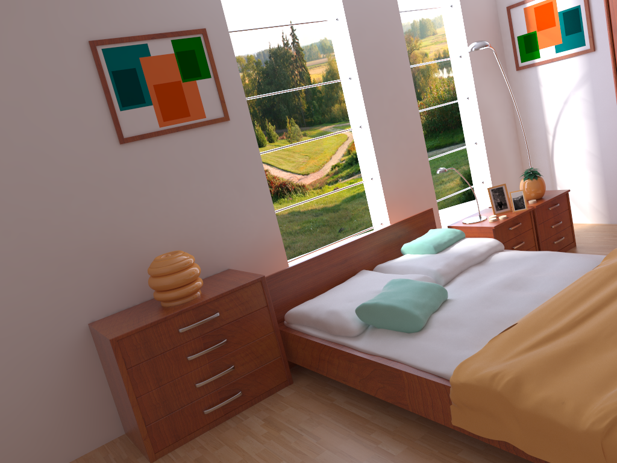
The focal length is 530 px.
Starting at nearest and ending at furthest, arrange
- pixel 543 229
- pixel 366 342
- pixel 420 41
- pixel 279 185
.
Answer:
pixel 366 342, pixel 543 229, pixel 279 185, pixel 420 41

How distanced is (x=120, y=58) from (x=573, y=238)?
3.26 metres

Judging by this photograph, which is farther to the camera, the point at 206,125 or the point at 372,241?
the point at 372,241

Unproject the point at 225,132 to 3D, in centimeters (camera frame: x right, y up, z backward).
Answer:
(-48, 57, -307)

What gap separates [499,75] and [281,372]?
3.16m

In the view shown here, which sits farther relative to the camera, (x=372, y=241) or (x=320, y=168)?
(x=320, y=168)

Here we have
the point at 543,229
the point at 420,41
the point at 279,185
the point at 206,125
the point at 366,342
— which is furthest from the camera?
the point at 420,41

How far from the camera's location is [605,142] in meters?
4.08

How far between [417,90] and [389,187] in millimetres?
2766

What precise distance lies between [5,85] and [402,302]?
6.79 feet

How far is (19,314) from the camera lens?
2.49 m

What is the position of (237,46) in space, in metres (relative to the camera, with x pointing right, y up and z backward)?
(-0.71, 1.86, -5.37)

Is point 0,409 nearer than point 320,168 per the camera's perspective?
Yes

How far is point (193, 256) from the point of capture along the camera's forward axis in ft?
9.76

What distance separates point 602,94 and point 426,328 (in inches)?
108

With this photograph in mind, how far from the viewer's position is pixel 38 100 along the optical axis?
2.52 meters

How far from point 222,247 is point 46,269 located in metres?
0.92

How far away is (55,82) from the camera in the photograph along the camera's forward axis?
2.56 meters

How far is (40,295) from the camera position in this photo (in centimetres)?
254

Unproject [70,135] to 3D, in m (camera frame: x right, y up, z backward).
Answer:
(-1.16, 0.47, -2.60)

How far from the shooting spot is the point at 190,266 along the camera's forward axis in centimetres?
264

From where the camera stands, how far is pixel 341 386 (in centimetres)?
272

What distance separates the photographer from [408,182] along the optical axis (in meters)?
3.90
